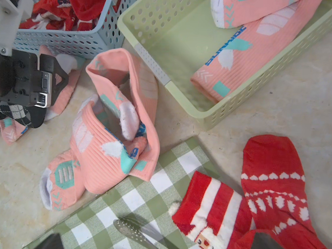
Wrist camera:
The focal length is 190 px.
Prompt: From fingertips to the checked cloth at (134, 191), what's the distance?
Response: Roughly 0.186 metres.

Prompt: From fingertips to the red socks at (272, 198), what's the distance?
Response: Roughly 0.192 metres.

